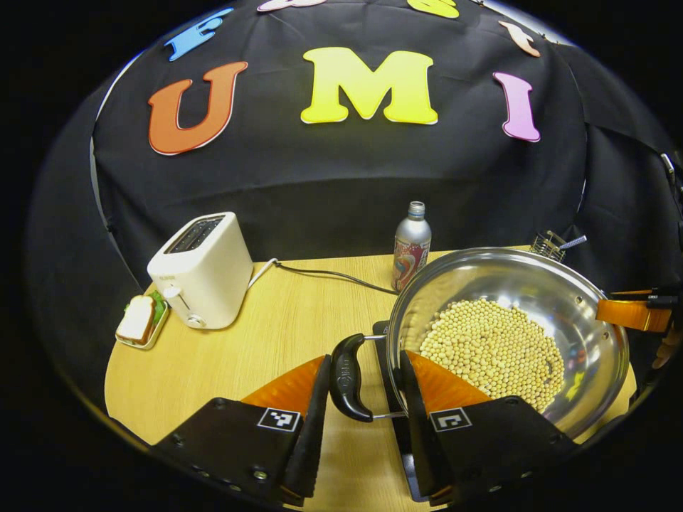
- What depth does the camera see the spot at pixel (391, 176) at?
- 0.529 meters
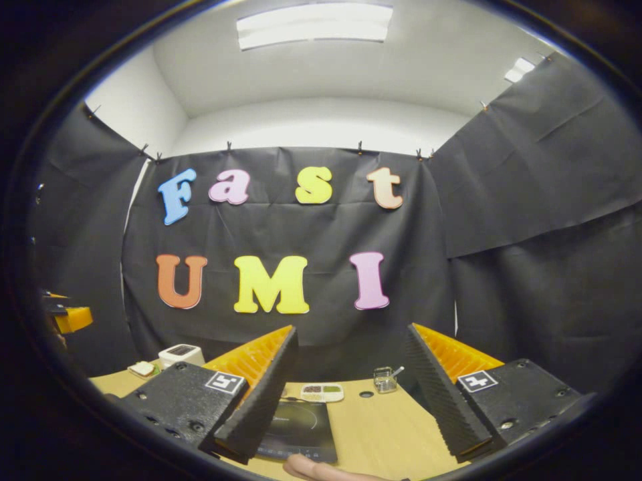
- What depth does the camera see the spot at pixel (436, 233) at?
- 1.014 meters
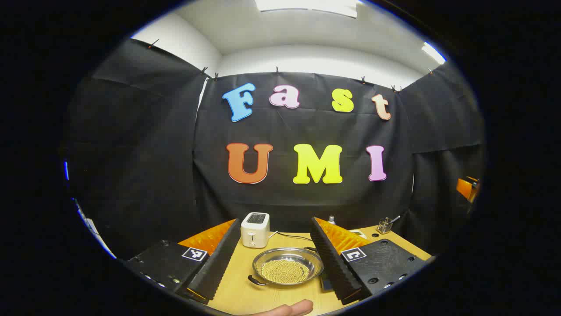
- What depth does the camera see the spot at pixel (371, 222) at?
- 0.761 meters
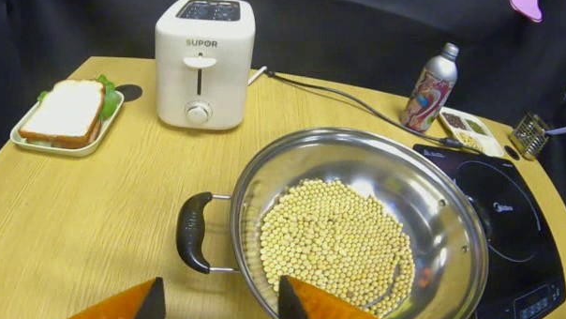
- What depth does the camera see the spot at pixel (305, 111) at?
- 0.473 meters
